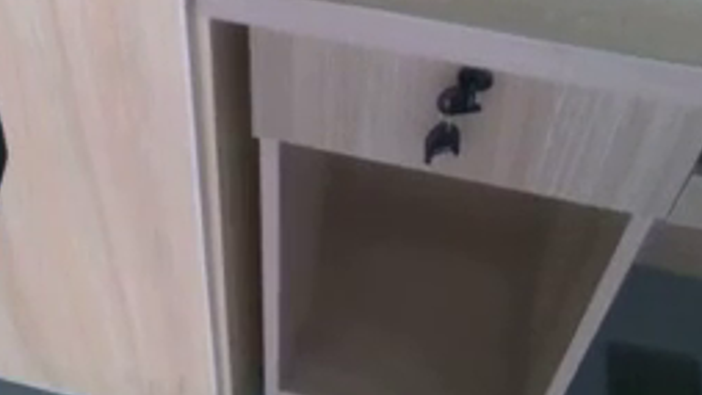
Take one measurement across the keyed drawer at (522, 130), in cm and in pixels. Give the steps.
Real size: about 26.8 cm
Edges: (252, 76), (691, 164)
Apparent size = sqrt((691 - 252)^2 + (164 - 76)^2) = 448 px
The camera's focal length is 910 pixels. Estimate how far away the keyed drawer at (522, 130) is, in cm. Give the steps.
Depth = focal length * real size / apparent size = 910 * 26.8 / 448 = 54.4 cm
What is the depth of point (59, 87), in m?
0.60
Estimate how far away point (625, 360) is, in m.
1.04
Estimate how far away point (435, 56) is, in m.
0.50
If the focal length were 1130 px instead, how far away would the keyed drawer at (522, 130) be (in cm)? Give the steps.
Depth = focal length * real size / apparent size = 1130 * 26.8 / 448 = 67.6 cm
